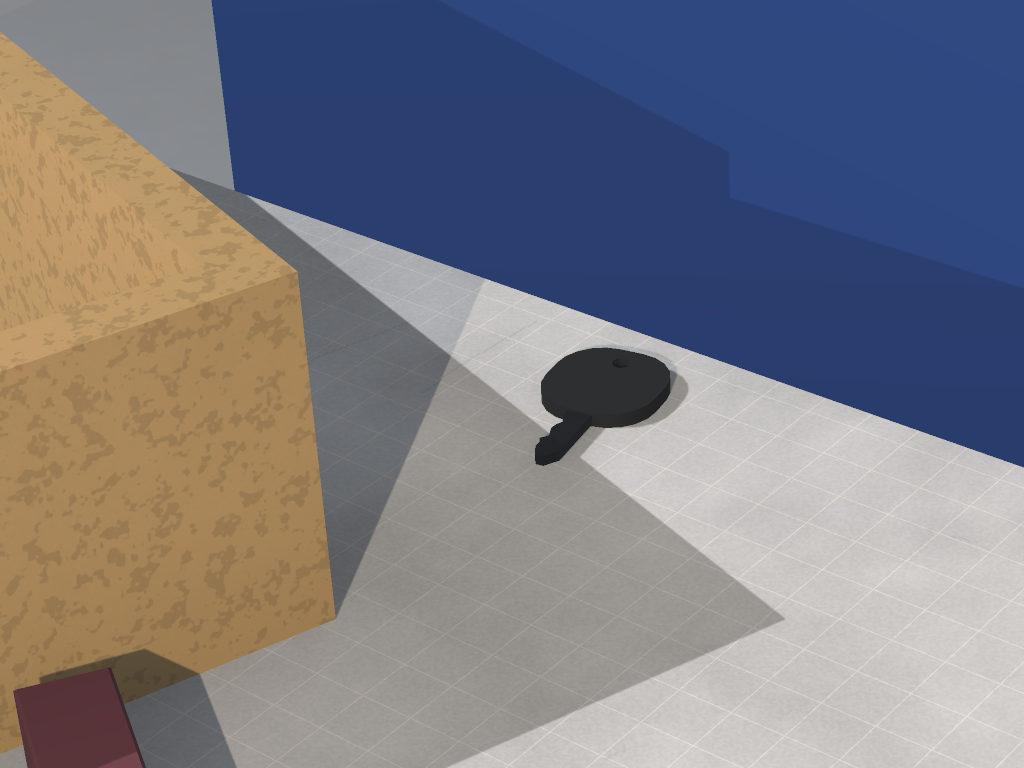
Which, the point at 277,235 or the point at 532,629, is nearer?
the point at 532,629

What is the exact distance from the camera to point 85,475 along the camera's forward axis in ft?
1.570

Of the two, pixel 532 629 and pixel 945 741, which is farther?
pixel 532 629

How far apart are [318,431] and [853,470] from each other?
0.112 m

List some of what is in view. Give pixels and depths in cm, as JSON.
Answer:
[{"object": "key", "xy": [599, 395], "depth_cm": 58.1}]

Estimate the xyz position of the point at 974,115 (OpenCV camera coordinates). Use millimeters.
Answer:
(159, -92, 953)

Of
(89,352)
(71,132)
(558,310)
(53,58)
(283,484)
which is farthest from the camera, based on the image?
(53,58)

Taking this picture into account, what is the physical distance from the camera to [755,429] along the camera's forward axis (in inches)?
22.53

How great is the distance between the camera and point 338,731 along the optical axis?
1.620ft

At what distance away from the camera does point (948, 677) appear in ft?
1.631

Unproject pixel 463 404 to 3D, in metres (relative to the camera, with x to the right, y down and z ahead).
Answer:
(-0.010, 0.004, 0.587)

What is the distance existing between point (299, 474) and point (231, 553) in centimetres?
1.9

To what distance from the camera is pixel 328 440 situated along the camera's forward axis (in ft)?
1.896

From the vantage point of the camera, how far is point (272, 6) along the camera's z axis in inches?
45.86

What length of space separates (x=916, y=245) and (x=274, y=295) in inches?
21.45

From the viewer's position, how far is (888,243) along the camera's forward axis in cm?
100.3

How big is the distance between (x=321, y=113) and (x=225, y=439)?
0.695 metres

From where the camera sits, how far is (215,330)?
481 mm
